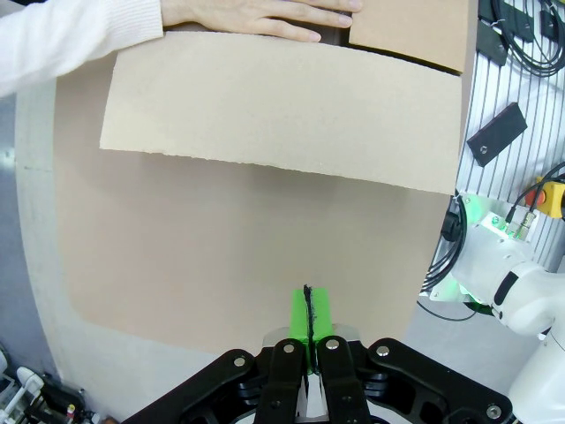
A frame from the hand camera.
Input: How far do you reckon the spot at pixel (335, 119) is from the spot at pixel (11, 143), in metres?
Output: about 1.859 meters
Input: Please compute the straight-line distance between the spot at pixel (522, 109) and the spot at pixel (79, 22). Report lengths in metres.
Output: about 0.742 meters
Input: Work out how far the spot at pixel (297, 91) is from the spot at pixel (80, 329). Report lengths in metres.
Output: about 1.983 meters
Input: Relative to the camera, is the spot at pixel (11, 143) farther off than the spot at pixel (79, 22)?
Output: yep
